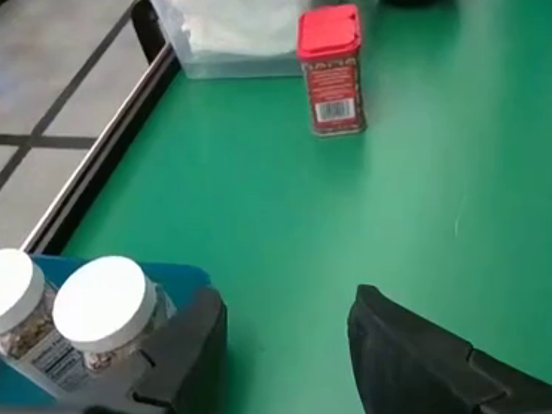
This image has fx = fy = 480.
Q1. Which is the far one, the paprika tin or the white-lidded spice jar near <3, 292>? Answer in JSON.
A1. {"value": "paprika tin"}

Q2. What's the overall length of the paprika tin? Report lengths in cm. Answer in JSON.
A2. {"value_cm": 10.2}

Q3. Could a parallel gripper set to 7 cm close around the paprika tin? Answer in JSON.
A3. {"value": true}

